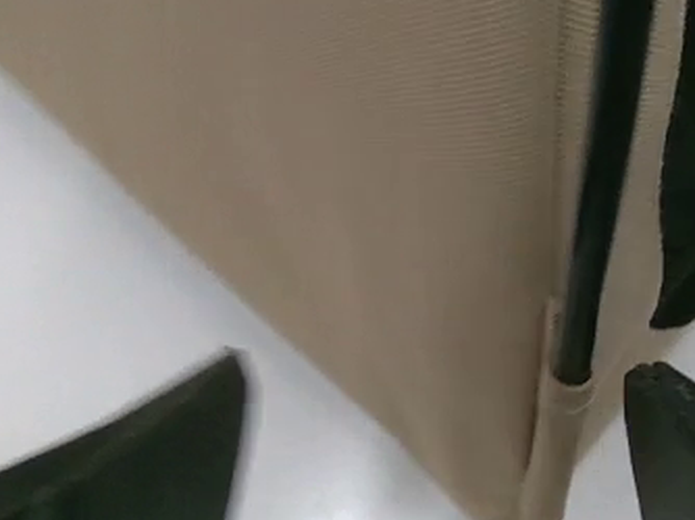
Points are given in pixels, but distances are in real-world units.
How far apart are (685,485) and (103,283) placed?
30.2 centimetres

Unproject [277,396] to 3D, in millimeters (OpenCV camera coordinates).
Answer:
(-28, 57, 344)

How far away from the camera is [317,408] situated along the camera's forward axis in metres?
0.341

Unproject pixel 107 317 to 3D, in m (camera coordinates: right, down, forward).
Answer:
(-0.100, 0.025, 0.363)

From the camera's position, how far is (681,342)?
32.4 cm

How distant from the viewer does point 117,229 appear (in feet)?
1.219

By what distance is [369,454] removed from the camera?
333 millimetres

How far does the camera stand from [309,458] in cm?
33.6

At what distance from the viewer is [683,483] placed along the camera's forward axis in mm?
105

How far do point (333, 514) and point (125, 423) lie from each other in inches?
9.04

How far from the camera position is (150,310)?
36.1 centimetres

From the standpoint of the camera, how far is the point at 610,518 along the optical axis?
0.313 m

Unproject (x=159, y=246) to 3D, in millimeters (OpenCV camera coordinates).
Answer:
(-80, -6, 367)

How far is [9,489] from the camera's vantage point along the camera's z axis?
94 mm
